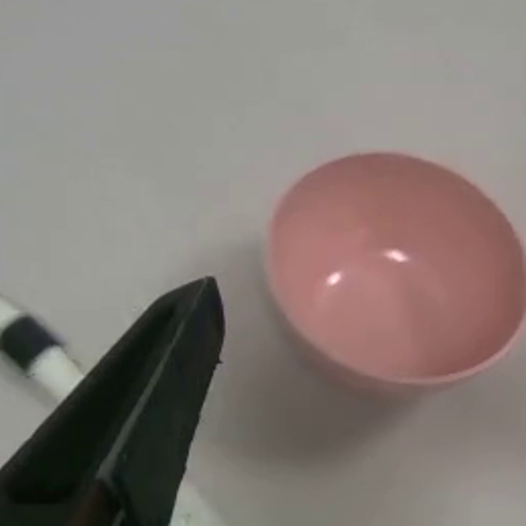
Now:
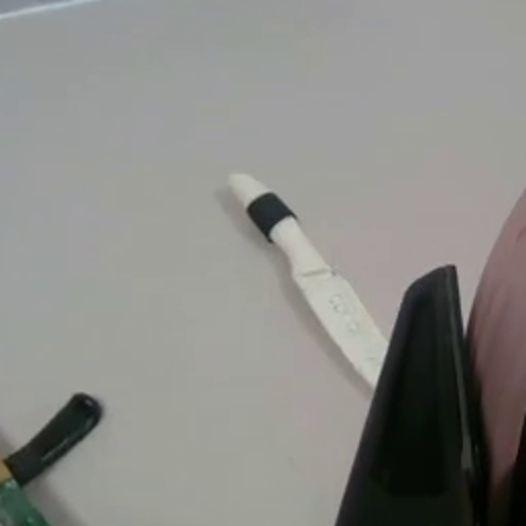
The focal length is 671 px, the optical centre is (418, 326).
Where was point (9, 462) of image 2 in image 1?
out of view
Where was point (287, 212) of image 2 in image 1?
[50, 340]
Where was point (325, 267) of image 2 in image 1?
hidden
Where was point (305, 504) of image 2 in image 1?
out of view
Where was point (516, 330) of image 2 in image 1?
moved
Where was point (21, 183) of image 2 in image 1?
out of view
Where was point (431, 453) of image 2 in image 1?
on the gripper
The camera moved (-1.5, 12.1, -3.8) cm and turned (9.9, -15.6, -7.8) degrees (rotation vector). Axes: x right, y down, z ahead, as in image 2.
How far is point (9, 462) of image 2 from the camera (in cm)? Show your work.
Same point in image 1: out of view, so can't triangulate
Estimated depth ≈ 30.0 cm
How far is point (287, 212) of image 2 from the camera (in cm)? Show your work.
Same point in image 1: (50, 340)
Lens distortion: small
With the camera's turn undone = (50, 340) rotated by (-9.9, 15.6, 7.8) degrees = (252, 416)
Parallax in y = 416 - 212 = 204 px
Pixels from centre = 416 - 326 = 90 px
Depth = (focal length × move down - pixels from centre × move ahead) / parallax = (671 × 12.1 - 90 × (-3.8)) / 204 = (8119.1 - (-342)) / 204 = 8461.1 / 204 = 41.5 cm
